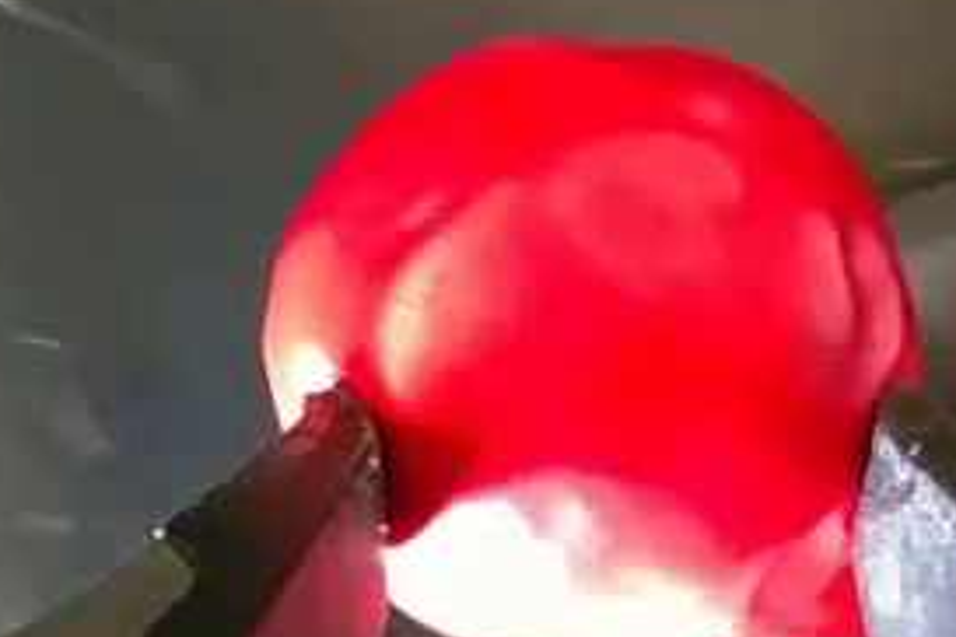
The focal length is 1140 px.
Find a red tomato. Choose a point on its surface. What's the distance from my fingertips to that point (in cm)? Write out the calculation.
Where the fingertips would meet: at (620, 452), depth ≈ 11.0 cm
Red tomato: at (590, 278), depth ≈ 9.9 cm
Ahead = object depth − fingertip depth = 9.9 − 11.0 = -1.1 cm
Right of the fingertips ≈ -0.4 cm
Down from the fingertips ≈ -1.7 cm
Straight-line distance = √(ahead² + right² + down²) = √((-1.1)² + (-0.4)² + (-1.7)²) = 2.1 cm
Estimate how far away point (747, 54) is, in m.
0.26
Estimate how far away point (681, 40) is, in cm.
25.5
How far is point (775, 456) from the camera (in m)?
0.10
